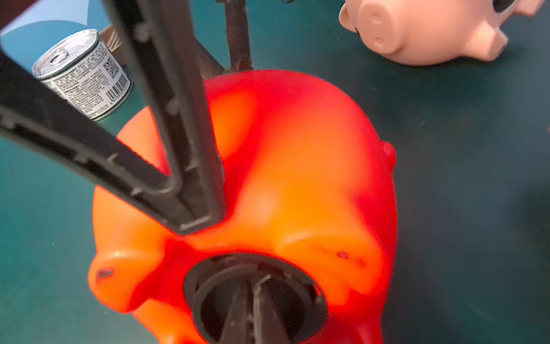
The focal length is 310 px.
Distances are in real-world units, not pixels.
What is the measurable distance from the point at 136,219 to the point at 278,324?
0.147ft

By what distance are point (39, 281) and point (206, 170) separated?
0.700ft

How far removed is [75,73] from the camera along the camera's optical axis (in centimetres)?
27.7

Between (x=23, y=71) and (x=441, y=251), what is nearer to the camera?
(x=23, y=71)

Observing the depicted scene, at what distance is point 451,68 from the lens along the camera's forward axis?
219 mm

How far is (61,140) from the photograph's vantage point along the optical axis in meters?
0.061

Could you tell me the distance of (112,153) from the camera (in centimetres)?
6.6

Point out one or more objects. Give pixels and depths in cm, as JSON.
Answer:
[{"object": "red plastic piggy bank", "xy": [305, 167], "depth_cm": 8.3}]

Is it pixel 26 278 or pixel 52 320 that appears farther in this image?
pixel 26 278

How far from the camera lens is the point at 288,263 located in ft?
0.272

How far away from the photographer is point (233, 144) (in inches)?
3.40

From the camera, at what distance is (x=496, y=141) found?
0.591 feet

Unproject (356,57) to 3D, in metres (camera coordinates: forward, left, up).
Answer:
(0.253, -0.066, 0.090)

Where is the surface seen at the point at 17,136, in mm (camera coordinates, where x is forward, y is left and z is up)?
(58, 54, 7)

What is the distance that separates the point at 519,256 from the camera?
0.485 feet

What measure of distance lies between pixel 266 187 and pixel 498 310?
0.117 m

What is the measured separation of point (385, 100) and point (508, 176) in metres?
0.081

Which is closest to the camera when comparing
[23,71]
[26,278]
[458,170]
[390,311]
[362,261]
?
[23,71]
